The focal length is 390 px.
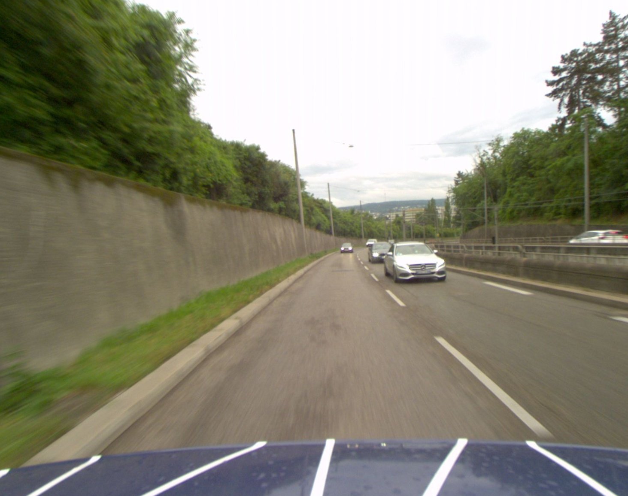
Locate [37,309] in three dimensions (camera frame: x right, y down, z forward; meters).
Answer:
(-3.14, 0.70, 4.61)

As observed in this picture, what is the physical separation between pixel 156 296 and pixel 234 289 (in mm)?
4070

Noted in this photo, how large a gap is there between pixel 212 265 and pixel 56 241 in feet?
19.0

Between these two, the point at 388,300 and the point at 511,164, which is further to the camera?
the point at 511,164

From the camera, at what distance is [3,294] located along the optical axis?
13.8 ft

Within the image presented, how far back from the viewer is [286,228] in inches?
1032

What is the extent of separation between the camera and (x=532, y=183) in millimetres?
52023

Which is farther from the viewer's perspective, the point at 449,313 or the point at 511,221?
the point at 511,221

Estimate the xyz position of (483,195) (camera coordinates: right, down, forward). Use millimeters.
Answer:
(34757, -10859, 78291)

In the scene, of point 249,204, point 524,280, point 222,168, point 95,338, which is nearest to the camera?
point 95,338

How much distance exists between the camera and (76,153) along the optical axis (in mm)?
7563

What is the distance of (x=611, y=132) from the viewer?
1659 inches

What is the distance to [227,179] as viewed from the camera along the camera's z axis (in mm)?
17232

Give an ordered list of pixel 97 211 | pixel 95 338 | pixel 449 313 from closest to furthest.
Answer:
1. pixel 95 338
2. pixel 97 211
3. pixel 449 313

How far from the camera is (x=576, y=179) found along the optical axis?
1729 inches

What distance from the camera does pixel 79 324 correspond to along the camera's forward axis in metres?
5.26

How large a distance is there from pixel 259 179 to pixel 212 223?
1351cm

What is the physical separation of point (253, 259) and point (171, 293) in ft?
25.5

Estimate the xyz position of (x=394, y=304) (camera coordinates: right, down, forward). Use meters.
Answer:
(2.02, 1.39, 9.57)

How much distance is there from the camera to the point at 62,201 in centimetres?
530

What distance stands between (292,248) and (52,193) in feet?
73.2

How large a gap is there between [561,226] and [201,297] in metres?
41.5

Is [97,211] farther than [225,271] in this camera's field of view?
No
